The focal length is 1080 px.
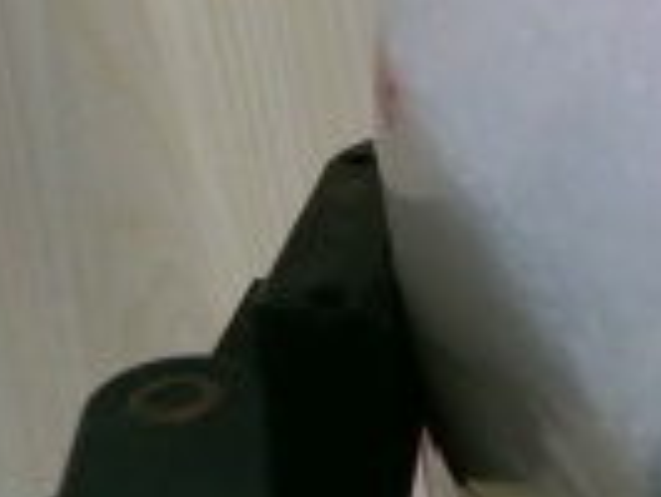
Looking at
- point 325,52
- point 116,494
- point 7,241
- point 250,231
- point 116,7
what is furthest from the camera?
point 325,52

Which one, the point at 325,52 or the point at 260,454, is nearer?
the point at 260,454

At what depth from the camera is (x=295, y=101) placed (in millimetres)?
317

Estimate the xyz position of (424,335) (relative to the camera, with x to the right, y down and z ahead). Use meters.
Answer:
(0.007, 0.007, 0.083)

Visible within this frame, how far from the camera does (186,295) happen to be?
27.3 cm

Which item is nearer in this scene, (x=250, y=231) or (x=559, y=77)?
(x=559, y=77)

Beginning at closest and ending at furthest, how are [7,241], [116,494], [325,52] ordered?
[116,494]
[7,241]
[325,52]

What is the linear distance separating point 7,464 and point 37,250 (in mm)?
42

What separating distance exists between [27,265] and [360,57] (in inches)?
5.83

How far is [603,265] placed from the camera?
0.070 meters

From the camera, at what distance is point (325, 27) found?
1.093ft

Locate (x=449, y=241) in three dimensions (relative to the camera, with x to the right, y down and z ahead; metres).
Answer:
(0.009, -0.001, 0.077)

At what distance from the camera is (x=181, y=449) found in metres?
0.069

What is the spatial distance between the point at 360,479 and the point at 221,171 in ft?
0.692

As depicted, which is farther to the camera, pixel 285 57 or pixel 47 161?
pixel 285 57

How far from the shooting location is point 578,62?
0.215 ft

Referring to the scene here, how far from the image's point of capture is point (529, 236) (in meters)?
0.072

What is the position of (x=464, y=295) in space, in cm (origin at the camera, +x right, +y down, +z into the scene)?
(1.0, 0.3, 7.8)

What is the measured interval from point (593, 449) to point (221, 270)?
21.3 centimetres

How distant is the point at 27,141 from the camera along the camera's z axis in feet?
0.775

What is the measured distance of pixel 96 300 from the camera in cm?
24.9

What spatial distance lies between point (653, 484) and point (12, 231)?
7.06 inches

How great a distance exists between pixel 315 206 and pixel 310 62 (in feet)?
0.774
